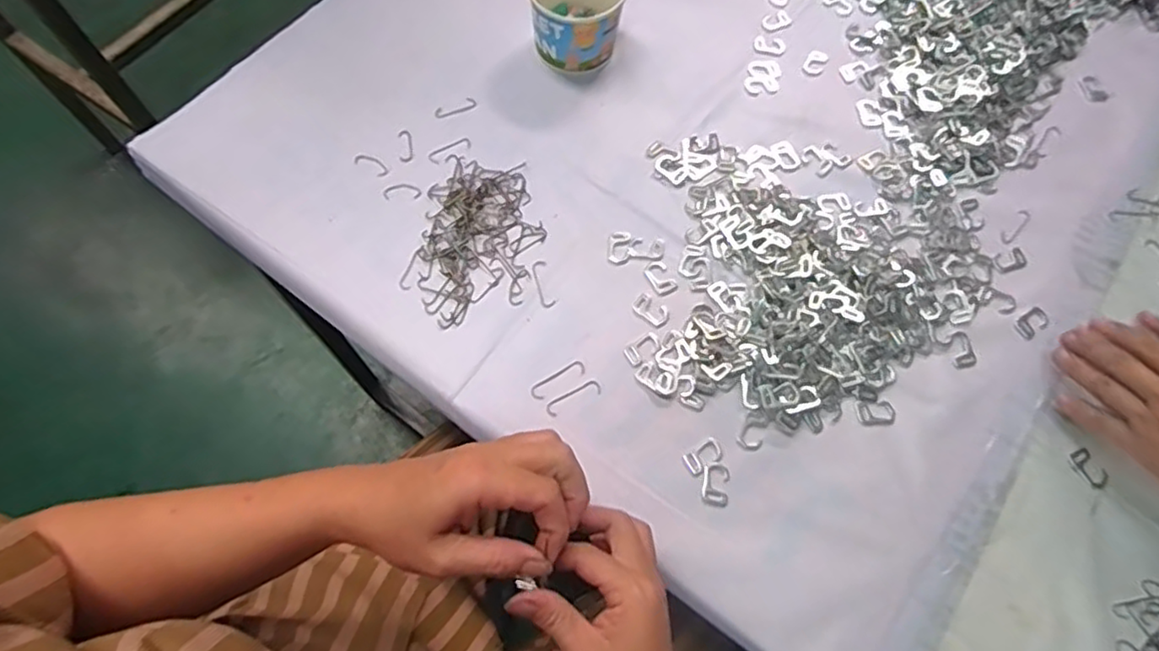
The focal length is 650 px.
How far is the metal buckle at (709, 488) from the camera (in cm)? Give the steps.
Opposite edges: (715, 465), (715, 507)
Real span ≈ 3.2 cm
Span in the image = 507 − 465 = 42 px
Depth = focal length × real span / span in the image = 650 × 3.2 / 42 = 49.5 cm
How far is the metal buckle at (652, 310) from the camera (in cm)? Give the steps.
Opposite edges: (636, 299), (666, 322)
Real span ≈ 3.2 cm
Span in the image = √((666 − 636)² + (322 − 299)²) = 38 px
Depth = focal length × real span / span in the image = 650 × 3.2 / 38 = 54.7 cm
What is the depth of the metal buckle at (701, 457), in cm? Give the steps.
Opposite edges: (684, 464), (722, 449)
Real span ≈ 3.1 cm
Span in the image = √((722 − 684)² + (464 − 449)²) = 41 px
Depth = focal length × real span / span in the image = 650 × 3.1 / 41 = 49.1 cm
